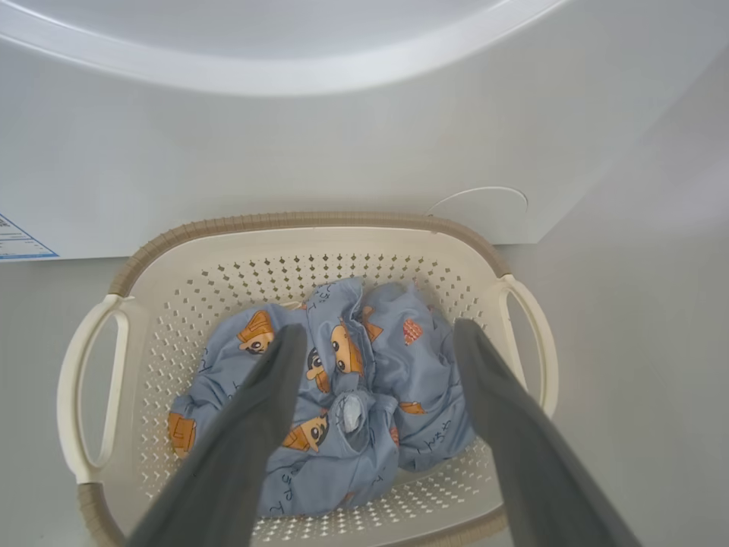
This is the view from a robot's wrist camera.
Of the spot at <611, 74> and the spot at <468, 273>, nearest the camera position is the spot at <611, 74>.
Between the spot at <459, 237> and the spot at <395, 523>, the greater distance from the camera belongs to the spot at <459, 237>.
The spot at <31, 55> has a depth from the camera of 7.0 inches.
